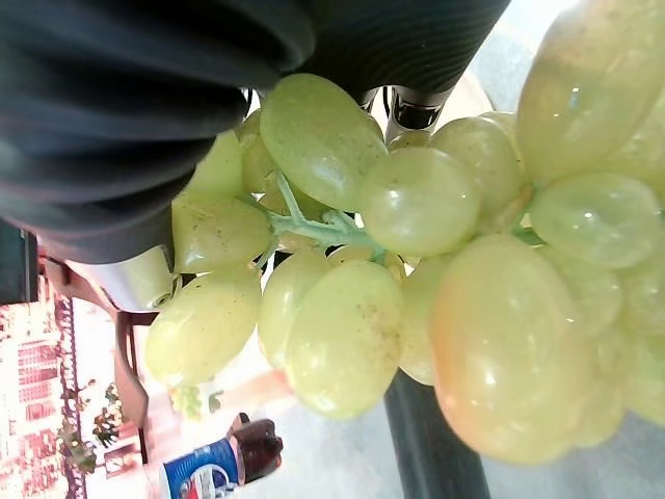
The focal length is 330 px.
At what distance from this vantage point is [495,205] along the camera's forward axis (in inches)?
2.99

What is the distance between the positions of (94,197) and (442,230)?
66 millimetres

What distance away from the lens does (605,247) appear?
69 millimetres

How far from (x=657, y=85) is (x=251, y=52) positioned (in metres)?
0.07

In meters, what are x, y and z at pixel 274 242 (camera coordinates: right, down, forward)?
(-0.012, -0.006, 0.092)

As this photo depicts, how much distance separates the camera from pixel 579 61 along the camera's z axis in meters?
0.06

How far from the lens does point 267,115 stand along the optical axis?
0.249ft

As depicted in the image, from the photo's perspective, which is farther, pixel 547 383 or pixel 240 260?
pixel 240 260

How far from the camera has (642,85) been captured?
6.1cm

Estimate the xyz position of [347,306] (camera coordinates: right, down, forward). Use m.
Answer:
(0.007, 0.009, 0.073)

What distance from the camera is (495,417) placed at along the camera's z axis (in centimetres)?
6.0

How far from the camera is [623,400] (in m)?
0.07

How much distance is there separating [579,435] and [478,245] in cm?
4.2

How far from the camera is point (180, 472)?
369mm

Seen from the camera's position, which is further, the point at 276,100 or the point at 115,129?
the point at 276,100

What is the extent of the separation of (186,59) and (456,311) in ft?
0.21

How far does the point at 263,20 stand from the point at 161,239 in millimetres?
48

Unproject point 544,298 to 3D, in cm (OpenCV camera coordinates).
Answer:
(4.3, 0.6, 6.2)

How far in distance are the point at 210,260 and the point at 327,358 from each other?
1.51 inches

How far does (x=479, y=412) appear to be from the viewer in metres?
0.06

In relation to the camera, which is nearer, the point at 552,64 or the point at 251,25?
the point at 251,25
